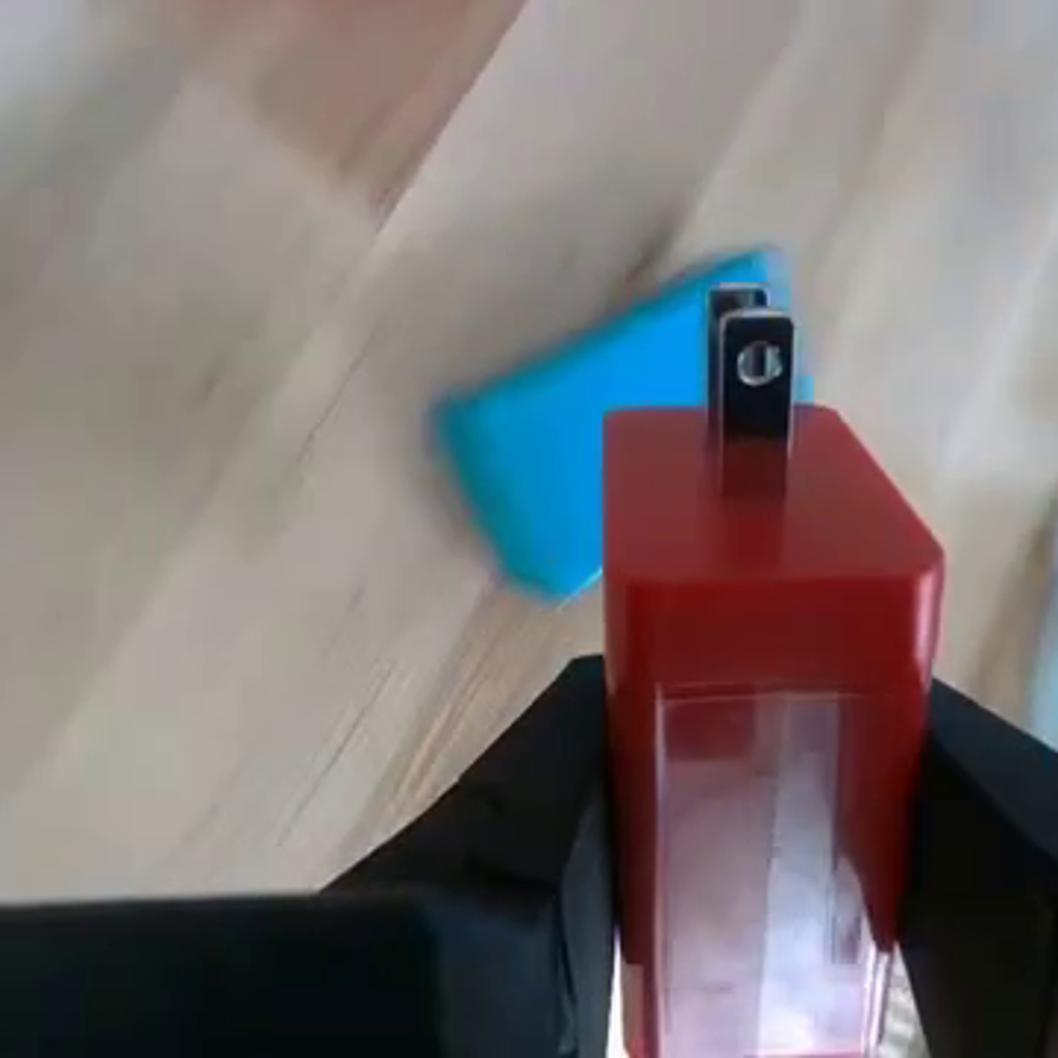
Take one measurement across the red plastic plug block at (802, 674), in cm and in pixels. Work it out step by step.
Physical size ≈ 2.5 cm
Endpoints: (606, 674), (930, 674)
Size in pixels = 930 - 606 = 324 px
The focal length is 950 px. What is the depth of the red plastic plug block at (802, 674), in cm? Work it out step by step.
Distance from the camera = focal length · physical size / size in pixels = 950 · 2.5 / 324 = 7.3 cm
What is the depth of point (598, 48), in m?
0.160
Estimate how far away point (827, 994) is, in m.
0.086
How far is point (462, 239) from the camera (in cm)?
14.8
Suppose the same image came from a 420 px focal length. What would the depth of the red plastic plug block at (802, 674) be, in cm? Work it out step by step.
Distance from the camera = focal length · physical size / size in pixels = 420 · 2.5 / 324 = 3.2 cm
